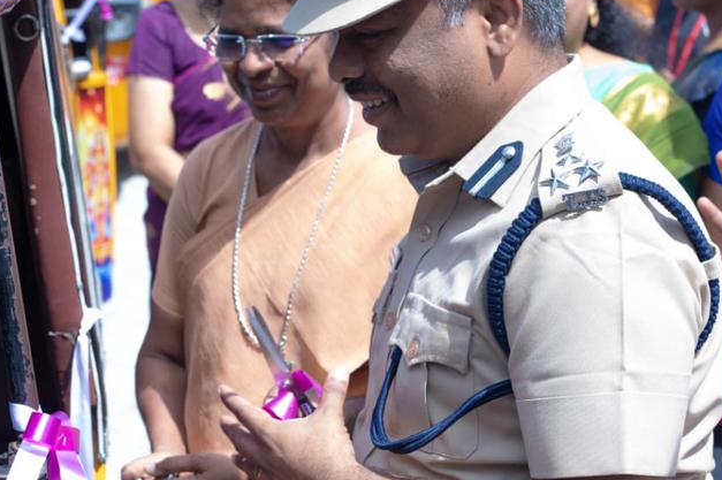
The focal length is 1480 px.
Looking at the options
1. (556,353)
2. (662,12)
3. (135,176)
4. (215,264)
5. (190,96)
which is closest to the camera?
(556,353)

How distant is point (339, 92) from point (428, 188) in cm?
81

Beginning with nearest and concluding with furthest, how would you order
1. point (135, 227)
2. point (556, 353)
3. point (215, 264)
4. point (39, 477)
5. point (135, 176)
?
1. point (556, 353)
2. point (39, 477)
3. point (215, 264)
4. point (135, 227)
5. point (135, 176)

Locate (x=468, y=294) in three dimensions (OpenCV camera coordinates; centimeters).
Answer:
(13, 7, 183)

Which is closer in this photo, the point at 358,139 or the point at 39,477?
the point at 39,477

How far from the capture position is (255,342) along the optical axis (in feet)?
8.63

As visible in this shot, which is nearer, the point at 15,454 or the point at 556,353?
the point at 556,353

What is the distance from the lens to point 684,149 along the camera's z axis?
337cm

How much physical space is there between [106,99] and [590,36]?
4.35m

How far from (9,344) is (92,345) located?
1000mm

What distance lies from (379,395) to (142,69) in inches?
113

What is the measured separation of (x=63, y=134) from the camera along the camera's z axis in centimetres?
311

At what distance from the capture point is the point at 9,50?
277cm

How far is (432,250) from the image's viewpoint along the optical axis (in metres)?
1.96

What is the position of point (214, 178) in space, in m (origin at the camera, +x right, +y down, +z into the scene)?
(-0.28, -0.12, 2.85)

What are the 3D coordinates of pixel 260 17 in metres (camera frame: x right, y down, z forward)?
(-0.18, -0.39, 2.64)

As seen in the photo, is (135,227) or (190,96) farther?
(135,227)

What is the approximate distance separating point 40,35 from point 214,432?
80 centimetres

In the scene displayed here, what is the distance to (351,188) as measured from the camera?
2.68 m

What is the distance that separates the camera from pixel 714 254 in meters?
1.86

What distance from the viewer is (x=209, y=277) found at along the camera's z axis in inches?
106

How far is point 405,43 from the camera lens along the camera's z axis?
186 cm

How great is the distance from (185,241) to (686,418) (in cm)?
124
